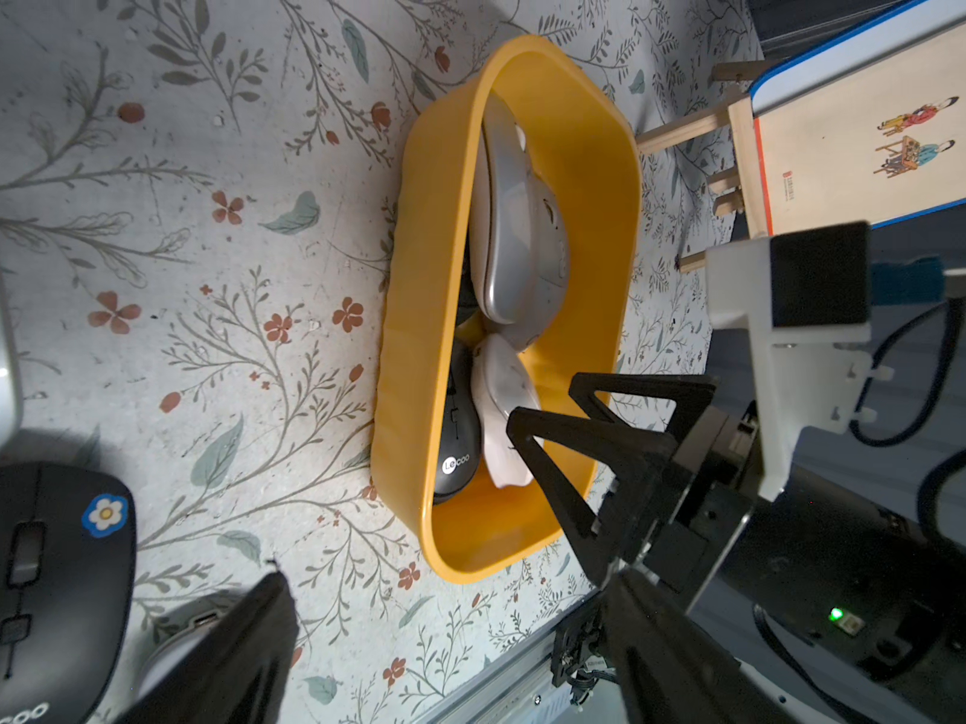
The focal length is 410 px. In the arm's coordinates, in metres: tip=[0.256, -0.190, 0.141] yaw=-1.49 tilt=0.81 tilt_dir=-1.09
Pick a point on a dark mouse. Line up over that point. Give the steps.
Dark mouse: at (457, 461)
Spot straight below the gripper: (254, 442)
Gap right in the image ~ 0.092 m
Gap up in the image ~ -0.025 m
Image right, in the arm's axes = (cos(yaw), sin(yaw)) = (cos(-1.49), sin(-1.49)) = (0.081, -0.997)
Image up, in the arm's axes = (-sin(yaw), cos(yaw)) = (0.997, 0.081)
Move = gap right * image right + gap up * image up = 0.092 * (0.081, -0.997) + (-0.025) * (0.997, 0.081) = (-0.017, -0.094) m
Goal = tip + move = (0.256, -0.190) + (-0.017, -0.094) = (0.239, -0.284) m
Length of the move = sqrt((-0.017)**2 + (-0.094)**2) = 0.096 m
Lined up before the move (within 0.02 m)? 0.096 >= 0.02, so no
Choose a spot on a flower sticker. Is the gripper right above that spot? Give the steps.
Flower sticker: at (107, 514)
Spot straight below the gripper: (254, 442)
Gap right in the image ~ -0.054 m
Gap up in the image ~ -0.006 m
Image right, in the arm's axes = (cos(yaw), sin(yaw)) = (cos(-1.49), sin(-1.49)) = (0.081, -0.997)
Image up, in the arm's axes = (-sin(yaw), cos(yaw)) = (0.997, 0.081)
Move = gap right * image right + gap up * image up = -0.054 * (0.081, -0.997) + (-0.006) * (0.997, 0.081) = (-0.010, 0.053) m
Goal = tip + move = (0.256, -0.190) + (-0.010, 0.053) = (0.246, -0.137) m
Length of the move = sqrt((-0.010)**2 + 0.053**2) = 0.054 m
Lined up (within 0.02 m)? 0.054 >= 0.02, so no
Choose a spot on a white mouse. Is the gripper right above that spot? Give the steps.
White mouse: at (502, 385)
Spot straight below the gripper: (254, 442)
Gap right in the image ~ 0.122 m
Gap up in the image ~ 0.011 m
Image right, in the arm's axes = (cos(yaw), sin(yaw)) = (cos(-1.49), sin(-1.49)) = (0.081, -0.997)
Image up, in the arm's axes = (-sin(yaw), cos(yaw)) = (0.997, 0.081)
Move = gap right * image right + gap up * image up = 0.122 * (0.081, -0.997) + 0.011 * (0.997, 0.081) = (0.021, -0.121) m
Goal = tip + move = (0.256, -0.190) + (0.021, -0.121) = (0.277, -0.311) m
Length of the move = sqrt(0.021**2 + (-0.121)**2) = 0.123 m
Lined up (within 0.02 m)? 0.123 >= 0.02, so no
